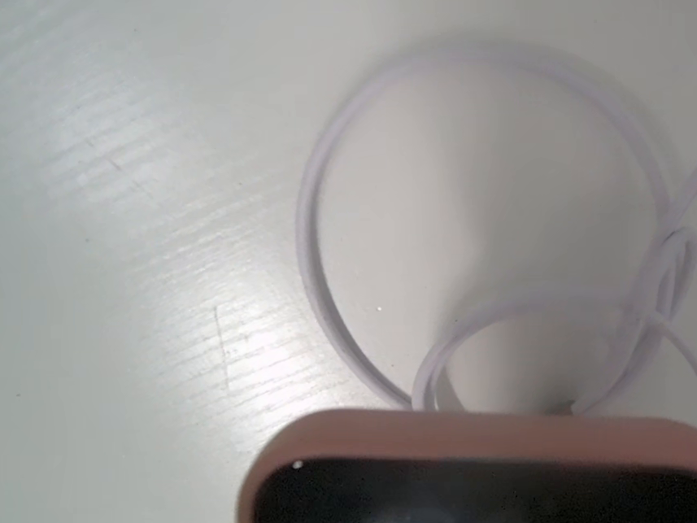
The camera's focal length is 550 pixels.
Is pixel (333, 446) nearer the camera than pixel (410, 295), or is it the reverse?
Looks like pixel (333, 446).
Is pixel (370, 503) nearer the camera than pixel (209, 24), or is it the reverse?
Looks like pixel (370, 503).
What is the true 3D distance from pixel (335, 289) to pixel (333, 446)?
About 10.5 centimeters apart.
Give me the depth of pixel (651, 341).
The depth is 16.7 centimeters.
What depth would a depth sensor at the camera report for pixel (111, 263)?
Its depth is about 18.6 centimeters.
